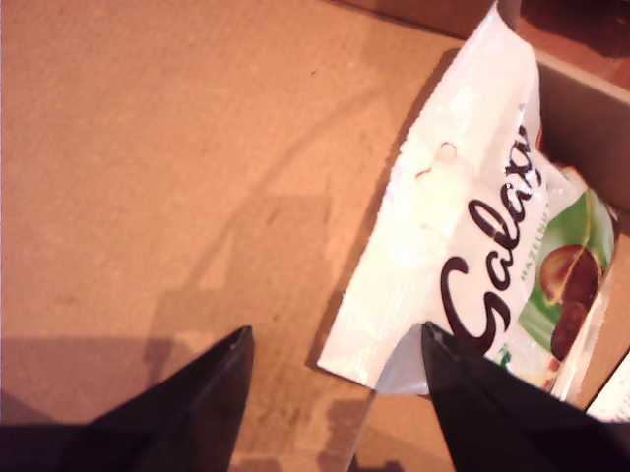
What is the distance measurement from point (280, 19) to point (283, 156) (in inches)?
1.98

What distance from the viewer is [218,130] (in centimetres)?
15.2

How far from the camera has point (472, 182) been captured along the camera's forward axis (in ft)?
0.447

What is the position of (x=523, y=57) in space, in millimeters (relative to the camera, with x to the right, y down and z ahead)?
(64, -58, 142)

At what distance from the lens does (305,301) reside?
142 millimetres

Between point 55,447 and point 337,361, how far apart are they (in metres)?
0.078

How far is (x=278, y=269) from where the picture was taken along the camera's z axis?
0.144 meters

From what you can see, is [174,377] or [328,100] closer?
[174,377]

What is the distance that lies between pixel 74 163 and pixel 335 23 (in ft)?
0.333

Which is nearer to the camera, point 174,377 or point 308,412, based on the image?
point 174,377

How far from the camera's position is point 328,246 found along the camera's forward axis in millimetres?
145

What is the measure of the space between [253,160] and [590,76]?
0.121m

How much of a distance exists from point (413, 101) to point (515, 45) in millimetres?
35

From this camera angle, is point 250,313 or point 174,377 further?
point 250,313

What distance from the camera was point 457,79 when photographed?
0.136 m

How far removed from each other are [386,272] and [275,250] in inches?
1.49

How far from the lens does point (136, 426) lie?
0.079 m

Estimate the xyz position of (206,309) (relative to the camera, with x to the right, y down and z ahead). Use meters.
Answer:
(-0.037, 0.022, 0.142)

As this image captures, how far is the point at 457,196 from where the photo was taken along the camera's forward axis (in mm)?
135

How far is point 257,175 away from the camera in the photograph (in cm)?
14.9

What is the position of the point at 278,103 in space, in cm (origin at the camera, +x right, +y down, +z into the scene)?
(-1.5, -4.7, 15.3)
